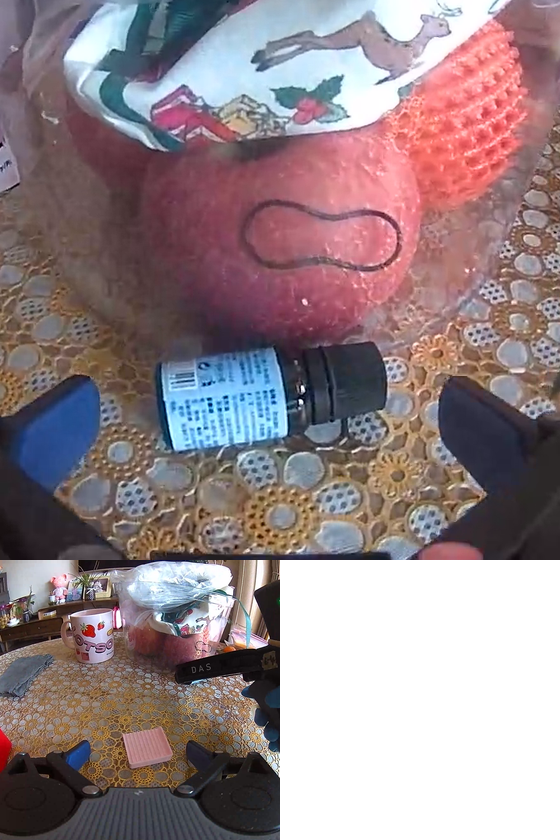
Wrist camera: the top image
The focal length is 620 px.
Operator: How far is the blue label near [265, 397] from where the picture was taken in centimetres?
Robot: 15.0 cm from the camera.
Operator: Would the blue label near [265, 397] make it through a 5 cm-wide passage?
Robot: Yep.
